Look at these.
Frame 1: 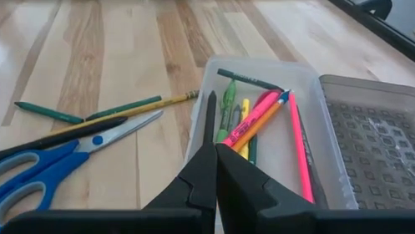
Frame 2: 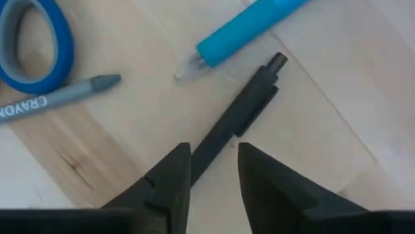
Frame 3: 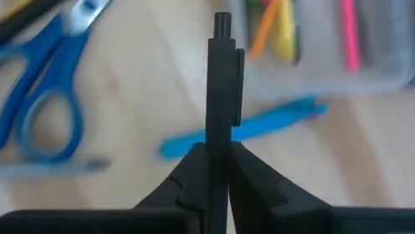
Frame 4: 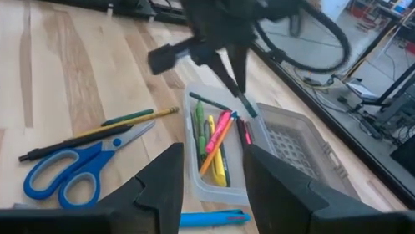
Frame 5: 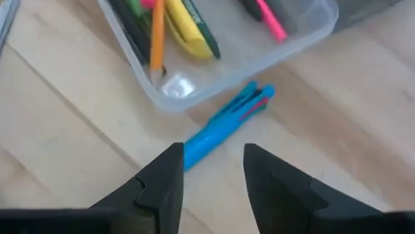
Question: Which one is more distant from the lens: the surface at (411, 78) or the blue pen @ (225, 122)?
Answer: the surface at (411, 78)

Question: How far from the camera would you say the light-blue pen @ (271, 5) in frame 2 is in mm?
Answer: 118 millimetres

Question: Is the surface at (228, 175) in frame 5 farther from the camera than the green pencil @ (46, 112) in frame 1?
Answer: no

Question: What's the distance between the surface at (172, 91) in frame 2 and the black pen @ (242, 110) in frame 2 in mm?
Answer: 35 millimetres

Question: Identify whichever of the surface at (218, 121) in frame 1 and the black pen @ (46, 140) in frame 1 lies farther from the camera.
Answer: the surface at (218, 121) in frame 1

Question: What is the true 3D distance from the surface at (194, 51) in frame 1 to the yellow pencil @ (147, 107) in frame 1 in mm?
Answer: 149 millimetres

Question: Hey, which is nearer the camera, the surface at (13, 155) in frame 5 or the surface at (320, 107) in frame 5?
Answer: the surface at (13, 155) in frame 5

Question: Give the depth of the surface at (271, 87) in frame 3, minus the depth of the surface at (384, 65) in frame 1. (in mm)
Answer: -229 millimetres

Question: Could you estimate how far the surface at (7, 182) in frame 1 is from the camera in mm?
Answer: 217 millimetres

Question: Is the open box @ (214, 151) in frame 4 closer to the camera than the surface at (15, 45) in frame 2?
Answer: no

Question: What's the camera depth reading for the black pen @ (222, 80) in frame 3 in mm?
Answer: 99 millimetres

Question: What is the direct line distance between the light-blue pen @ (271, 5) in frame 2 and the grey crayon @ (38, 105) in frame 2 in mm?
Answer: 119 millimetres

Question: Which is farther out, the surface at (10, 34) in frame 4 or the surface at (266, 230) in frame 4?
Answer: the surface at (10, 34) in frame 4

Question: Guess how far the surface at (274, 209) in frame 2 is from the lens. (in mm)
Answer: 73 millimetres

